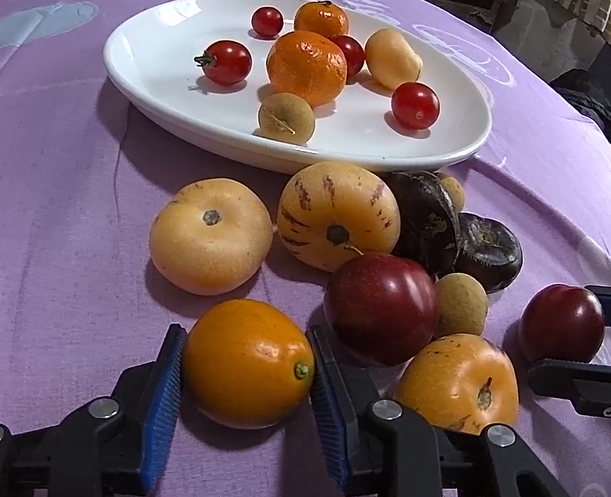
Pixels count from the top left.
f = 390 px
Need to know the nearer one: the point at (x=76, y=397) or the point at (x=529, y=190).
1) the point at (x=76, y=397)
2) the point at (x=529, y=190)
-> 1)
distance from camera to the point at (x=371, y=306)?
1) 0.117 m
2) 0.232 m
-> 1)
The point at (x=140, y=397) and the point at (x=324, y=408): distance?
1) 0.045 m
2) 0.072 m
-> 1)
The point at (x=142, y=52) vs the point at (x=324, y=408): is the first one farther from the camera?
1) Yes
2) No
-> 1)
Tell me if the point at (x=140, y=397) is nearer to the camera than 0.2 m.
1) Yes
2) No
-> 1)
What's the range from the camera to the point at (x=118, y=457)?
1) 0.045 m
2) 0.063 m
3) 0.031 m
4) 0.022 m
-> 2)
